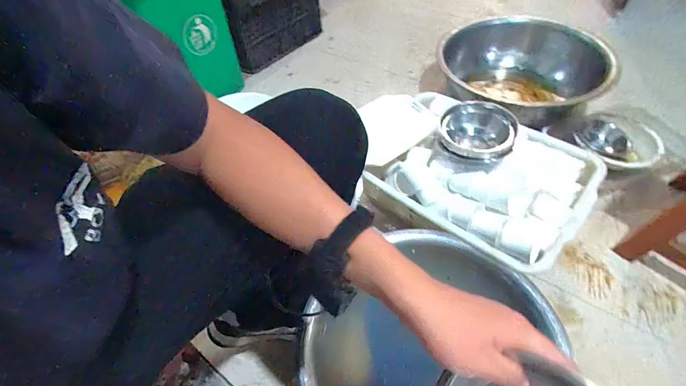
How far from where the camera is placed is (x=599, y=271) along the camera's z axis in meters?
0.811

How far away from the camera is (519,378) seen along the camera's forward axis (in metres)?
0.279

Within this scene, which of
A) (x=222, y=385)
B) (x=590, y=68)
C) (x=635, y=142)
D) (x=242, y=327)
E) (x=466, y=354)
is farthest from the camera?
(x=590, y=68)

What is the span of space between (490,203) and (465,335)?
501 millimetres

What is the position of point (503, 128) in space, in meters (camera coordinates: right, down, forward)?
(0.378, -0.152, 0.795)

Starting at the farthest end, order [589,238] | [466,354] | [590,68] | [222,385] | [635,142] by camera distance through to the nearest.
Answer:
1. [590,68]
2. [635,142]
3. [589,238]
4. [222,385]
5. [466,354]

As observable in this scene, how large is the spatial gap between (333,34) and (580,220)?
1301 millimetres

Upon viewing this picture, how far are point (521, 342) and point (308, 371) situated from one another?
1.434 feet

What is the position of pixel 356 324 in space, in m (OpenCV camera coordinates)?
(0.026, 0.246, 0.633)

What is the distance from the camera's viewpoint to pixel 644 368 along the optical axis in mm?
687

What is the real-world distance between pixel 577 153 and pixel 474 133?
265 mm

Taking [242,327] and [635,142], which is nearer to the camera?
[242,327]

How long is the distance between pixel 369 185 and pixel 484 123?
31.5cm

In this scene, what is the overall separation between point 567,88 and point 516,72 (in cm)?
20.1

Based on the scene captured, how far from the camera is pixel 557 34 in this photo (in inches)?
46.78

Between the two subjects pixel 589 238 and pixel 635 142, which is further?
pixel 635 142

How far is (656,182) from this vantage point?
914mm

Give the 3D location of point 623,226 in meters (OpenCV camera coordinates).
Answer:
(0.748, 0.088, 0.900)

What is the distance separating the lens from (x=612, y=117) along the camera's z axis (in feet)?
3.278

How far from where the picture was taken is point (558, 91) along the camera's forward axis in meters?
1.215

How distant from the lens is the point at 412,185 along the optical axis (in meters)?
0.809

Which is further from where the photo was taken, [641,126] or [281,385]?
[641,126]

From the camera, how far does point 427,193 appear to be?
82.4 centimetres
